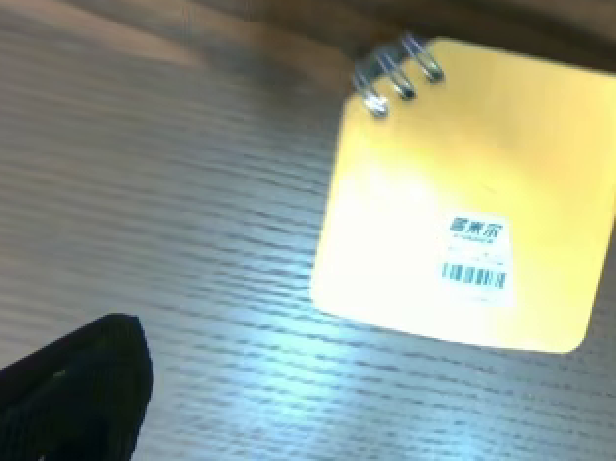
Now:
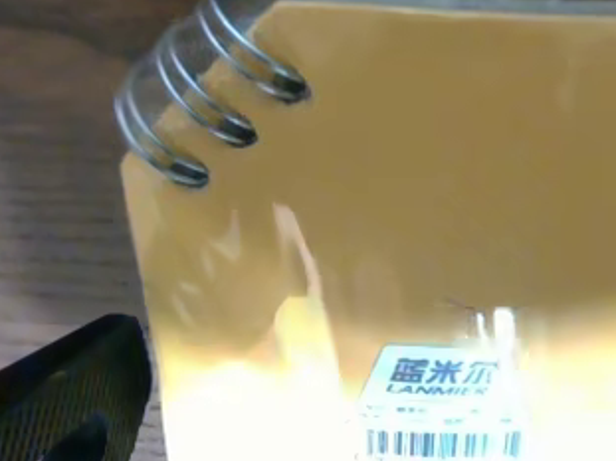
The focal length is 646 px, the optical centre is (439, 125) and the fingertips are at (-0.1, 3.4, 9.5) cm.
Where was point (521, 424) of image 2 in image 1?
[508, 268]
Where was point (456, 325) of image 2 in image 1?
[485, 204]
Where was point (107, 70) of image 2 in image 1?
[322, 51]
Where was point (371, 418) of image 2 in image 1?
[437, 254]
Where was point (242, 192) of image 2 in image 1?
[404, 123]
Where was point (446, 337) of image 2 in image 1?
[479, 208]
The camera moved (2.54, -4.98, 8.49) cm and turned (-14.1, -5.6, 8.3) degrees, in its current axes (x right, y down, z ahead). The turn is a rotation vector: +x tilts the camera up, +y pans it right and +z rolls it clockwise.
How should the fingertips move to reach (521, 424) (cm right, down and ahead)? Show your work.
In image 1: (508, 268)
Lens distortion: small
Without the rotation = (508, 268) rotated by (14.1, 5.6, -8.3) degrees = (579, 92)
Disparity in y = 92 - 424 = -332 px
Pixels from centre = 92 - 125 = -33 px
Depth = (focal length · move down - pixels from centre · move ahead) / disparity = (646 · (-4.98) - (-33) · 8.49) / (-332) = (-3217.08 - (-280.17)) / (-332) = -2936.91 / (-332) = 8.8 cm
Right of the camera = (x - centre x) · depth / focal length = (521 - 439) · 8.8 / 646 = 1.1 cm
Down from the camera = (y - centre y) · depth / focal length = (424 - 125) · 8.8 / 646 = 4.1 cm
Offset = (right, down, depth) - fingertips = (1.1, 4.1, 8.8) - (-0.1, 3.4, 9.5) = (1.2, 0.7, -0.7) cm
Would the fingertips close on that exact spot? yes
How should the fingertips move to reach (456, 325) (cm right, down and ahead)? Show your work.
In image 1: (485, 204)
Lens distortion: small
Without the rotation = (485, 204) rotated by (14.1, 5.6, -8.3) degrees = (549, 32)
Disparity in y = 32 - 325 = -293 px
Pixels from centre = 32 - 125 = -93 px
Depth = (focal length · move down - pixels from centre · move ahead) / disparity = (646 · (-4.98) - (-93) · 8.49) / (-293) = (-3217.08 - (-789.57)) / (-293) = -2427.51 / (-293) = 8.3 cm
Right of the camera = (x - centre x) · depth / focal length = (456 - 439) · 8.3 / 646 = 0.2 cm
Down from the camera = (y - centre y) · depth / focal length = (325 - 125) · 8.3 / 646 = 2.6 cm
Offset = (right, down, depth) - fingertips = (0.2, 2.6, 8.3) - (-0.1, 3.4, 9.5) = (0.3, -0.8, -1.2) cm
Would the fingertips close on that exact spot? maybe
